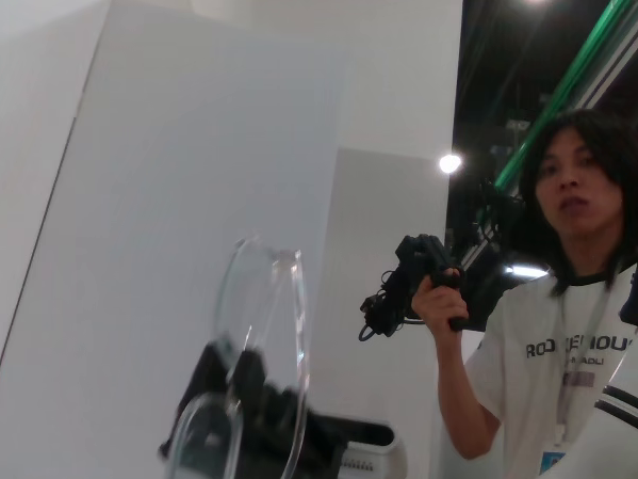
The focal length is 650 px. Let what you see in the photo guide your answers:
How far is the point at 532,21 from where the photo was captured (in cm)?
485.2

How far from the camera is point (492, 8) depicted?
4.887 meters

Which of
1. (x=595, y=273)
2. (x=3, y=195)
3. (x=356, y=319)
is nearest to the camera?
(x=3, y=195)

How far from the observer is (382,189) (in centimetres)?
228.5

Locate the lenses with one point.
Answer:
[257,364]

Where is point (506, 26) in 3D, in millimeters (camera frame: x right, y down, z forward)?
(1415, -1612, 5002)

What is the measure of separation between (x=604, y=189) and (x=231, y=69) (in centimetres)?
64.3

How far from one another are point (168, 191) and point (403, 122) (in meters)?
1.578

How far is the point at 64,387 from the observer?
806 mm

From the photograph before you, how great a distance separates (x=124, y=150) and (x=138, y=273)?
0.626ft

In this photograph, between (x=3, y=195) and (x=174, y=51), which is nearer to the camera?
(x=3, y=195)

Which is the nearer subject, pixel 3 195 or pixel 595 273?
pixel 3 195

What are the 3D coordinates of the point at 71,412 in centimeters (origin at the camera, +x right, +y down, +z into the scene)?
(-30.4, 21.3, 79.6)

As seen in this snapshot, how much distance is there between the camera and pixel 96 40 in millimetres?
996

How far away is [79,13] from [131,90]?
124mm

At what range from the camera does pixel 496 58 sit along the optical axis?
5.297 meters

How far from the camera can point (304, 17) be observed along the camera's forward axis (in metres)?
2.511

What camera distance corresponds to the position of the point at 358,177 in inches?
90.55
